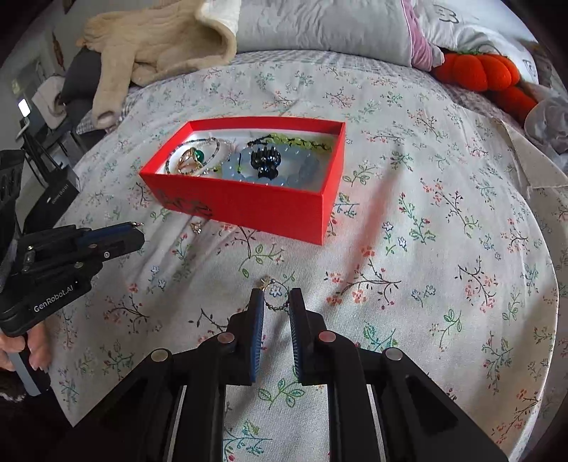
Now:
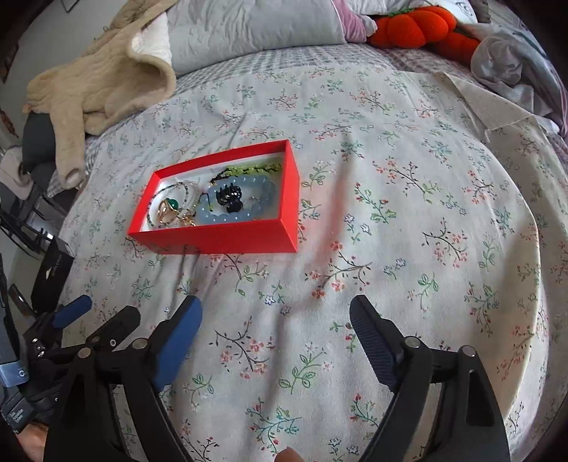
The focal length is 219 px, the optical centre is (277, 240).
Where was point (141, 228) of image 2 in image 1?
[156, 171]
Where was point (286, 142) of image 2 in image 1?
[342, 125]
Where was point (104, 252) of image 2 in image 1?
[109, 192]
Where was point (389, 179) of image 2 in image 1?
[434, 200]
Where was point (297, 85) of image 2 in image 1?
[357, 87]
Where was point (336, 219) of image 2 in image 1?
[373, 223]
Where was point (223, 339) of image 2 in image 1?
[207, 321]
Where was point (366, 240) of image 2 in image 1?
[400, 255]
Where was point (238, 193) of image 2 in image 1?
[277, 158]
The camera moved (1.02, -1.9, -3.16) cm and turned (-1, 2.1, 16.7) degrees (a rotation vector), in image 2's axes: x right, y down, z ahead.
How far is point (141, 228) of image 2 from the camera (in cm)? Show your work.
In image 1: (156, 171)
Lens distortion: too large to triangulate
Depth ≈ 22.2 cm
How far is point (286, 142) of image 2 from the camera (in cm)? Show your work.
In image 1: (342, 125)
Lens distortion: too large to triangulate
Depth ≈ 19.1 cm
